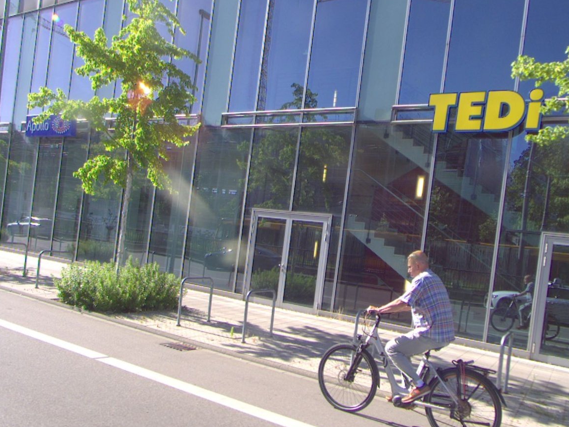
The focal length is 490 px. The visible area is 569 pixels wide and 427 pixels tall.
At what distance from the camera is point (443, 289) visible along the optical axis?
15.1 ft

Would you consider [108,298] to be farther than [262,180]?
No

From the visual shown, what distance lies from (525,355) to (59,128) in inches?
637

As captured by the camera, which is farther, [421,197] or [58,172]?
[58,172]

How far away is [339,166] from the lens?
56.3 feet

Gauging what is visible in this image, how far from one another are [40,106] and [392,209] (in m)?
9.14

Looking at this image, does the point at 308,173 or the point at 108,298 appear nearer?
the point at 108,298

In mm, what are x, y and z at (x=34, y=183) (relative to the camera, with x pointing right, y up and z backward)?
(-9376, 1061, -18639)

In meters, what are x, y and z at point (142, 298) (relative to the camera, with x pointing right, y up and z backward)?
(-2.85, -1.63, -9.70)

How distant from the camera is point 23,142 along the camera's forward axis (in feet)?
63.9

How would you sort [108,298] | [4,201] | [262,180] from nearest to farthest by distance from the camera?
[108,298]
[262,180]
[4,201]

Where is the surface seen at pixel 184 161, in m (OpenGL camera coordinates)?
(-3.96, 1.94, -19.62)

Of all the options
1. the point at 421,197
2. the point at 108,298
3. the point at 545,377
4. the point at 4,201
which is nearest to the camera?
the point at 545,377

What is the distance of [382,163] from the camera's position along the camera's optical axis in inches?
663

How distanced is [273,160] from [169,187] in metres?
5.26

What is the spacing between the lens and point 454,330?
4492 millimetres

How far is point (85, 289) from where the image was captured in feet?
31.2

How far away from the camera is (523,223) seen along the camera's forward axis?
9.61 meters

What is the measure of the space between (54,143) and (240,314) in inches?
450

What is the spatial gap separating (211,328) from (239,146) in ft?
26.1

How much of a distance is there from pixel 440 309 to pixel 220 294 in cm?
950

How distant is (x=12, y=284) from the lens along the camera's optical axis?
1158 cm

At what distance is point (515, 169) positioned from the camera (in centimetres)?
977
